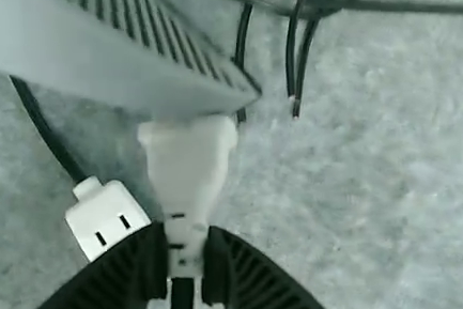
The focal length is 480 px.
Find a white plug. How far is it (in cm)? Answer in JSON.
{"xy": [106, 215], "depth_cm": 20.6}
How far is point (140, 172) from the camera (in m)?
0.230
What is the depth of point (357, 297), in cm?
23.2
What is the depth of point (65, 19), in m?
0.093
